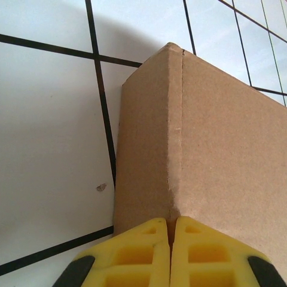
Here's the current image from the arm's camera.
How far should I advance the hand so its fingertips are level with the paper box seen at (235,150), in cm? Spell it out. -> Five centimetres
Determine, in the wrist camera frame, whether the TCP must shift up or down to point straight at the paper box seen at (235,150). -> Up
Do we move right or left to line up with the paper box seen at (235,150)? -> Right
